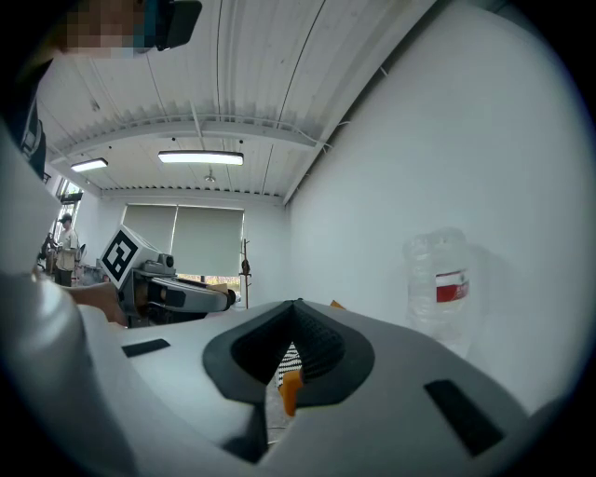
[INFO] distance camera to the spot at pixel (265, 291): 114.9 in
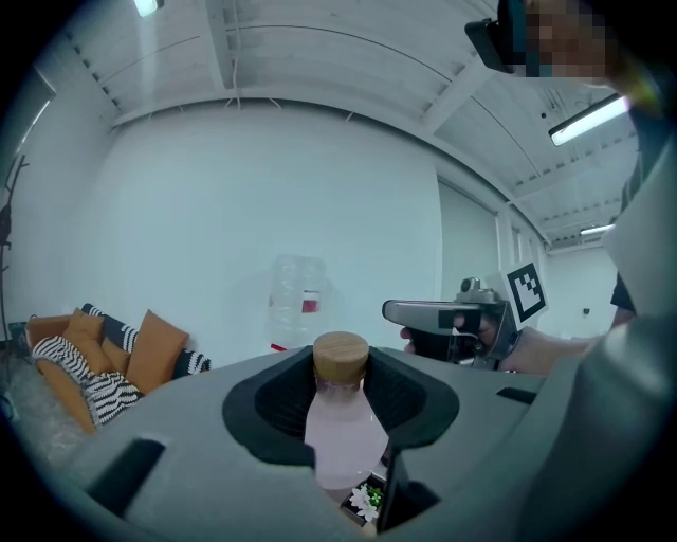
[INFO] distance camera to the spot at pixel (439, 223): 50.9 in
